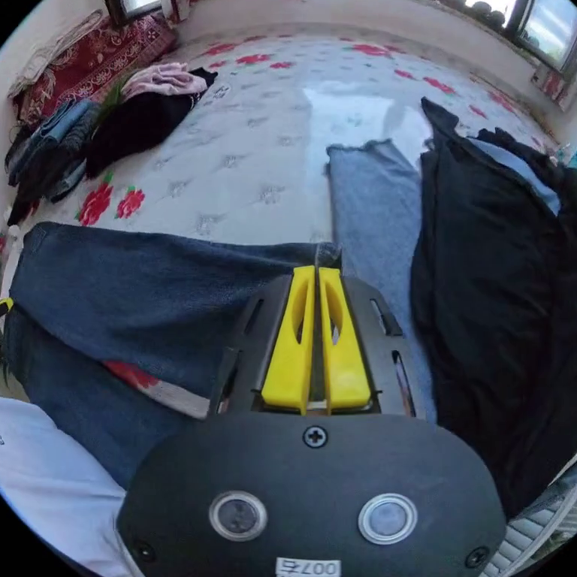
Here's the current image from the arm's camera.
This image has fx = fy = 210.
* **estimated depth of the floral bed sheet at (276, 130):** 425 millimetres.
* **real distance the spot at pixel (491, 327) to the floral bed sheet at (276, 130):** 587 millimetres.
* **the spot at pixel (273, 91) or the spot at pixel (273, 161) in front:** The spot at pixel (273, 161).
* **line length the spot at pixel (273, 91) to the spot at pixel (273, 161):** 357 millimetres.
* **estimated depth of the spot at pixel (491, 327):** 215 millimetres.
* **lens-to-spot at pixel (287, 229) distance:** 355 millimetres.
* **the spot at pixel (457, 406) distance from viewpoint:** 192 millimetres.
